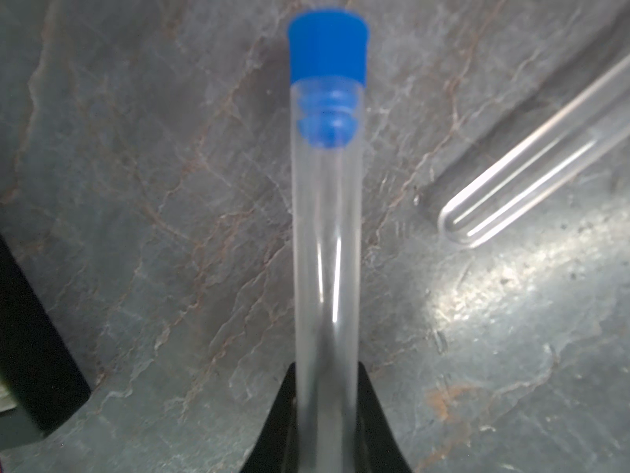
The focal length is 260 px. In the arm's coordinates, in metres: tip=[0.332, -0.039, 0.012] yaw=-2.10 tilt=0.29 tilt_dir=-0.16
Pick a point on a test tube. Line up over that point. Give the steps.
Test tube: at (492, 191)
Going straight down, the gripper lands at: (326, 374)
Offset right in the image: about 0.049 m
Offset up in the image: about 0.063 m
Image right, in the arm's axes = (cos(yaw), sin(yaw)) = (cos(-2.10), sin(-2.10)) = (-0.505, -0.863)
Image up, in the arm's axes = (-sin(yaw), cos(yaw)) = (0.863, -0.505)
Move = offset right * image right + offset up * image up = 0.049 * (-0.505, -0.863) + 0.063 * (0.863, -0.505) = (0.030, -0.074) m
New position = tip + move = (0.332, -0.039) + (0.030, -0.074) = (0.362, -0.113) m
Length of the move = sqrt(0.030^2 + (-0.074)^2) = 0.080 m
Already lined up (within 0.02 m)? 0.080 >= 0.02, so no
